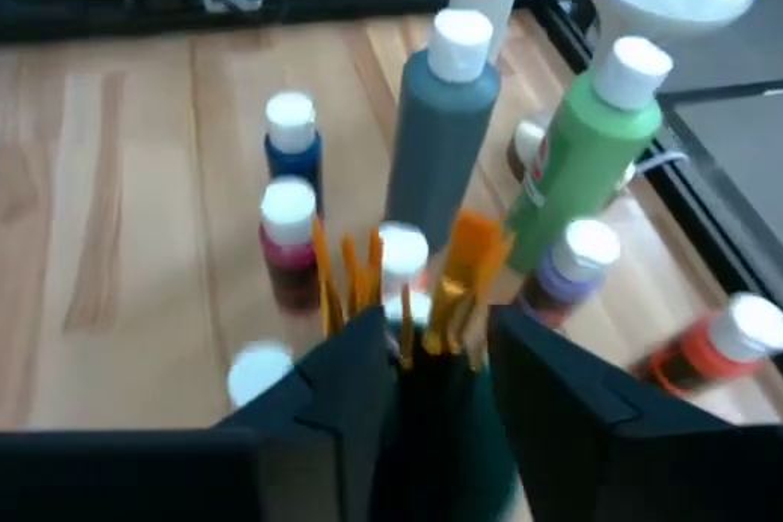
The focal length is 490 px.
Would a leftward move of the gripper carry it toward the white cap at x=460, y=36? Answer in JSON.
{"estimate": false}
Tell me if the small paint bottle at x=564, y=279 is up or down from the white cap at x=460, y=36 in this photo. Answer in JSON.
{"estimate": "down"}
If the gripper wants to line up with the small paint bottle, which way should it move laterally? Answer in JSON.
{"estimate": "right"}
